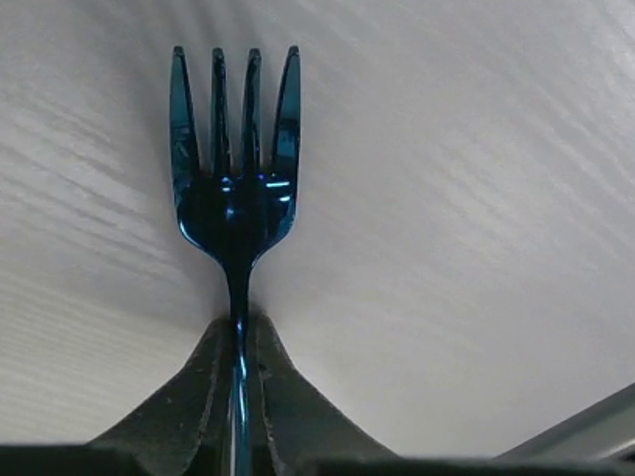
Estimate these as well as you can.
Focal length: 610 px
checking depth order, point (579,237) or point (495,374) nearer the camera?

Point (579,237)

distance from camera to point (612,64)? Give it in cm.

About 11.5 cm

Can you estimate how far point (500,316) is from point (495,374)? Give it in cm.

About 2.6 cm

How much distance separates the camera from point (218,47)? Give it in cm.

About 10.0 cm

Checking: how far is point (500,316) from my camera right now? Give it in cm.

About 15.9 cm

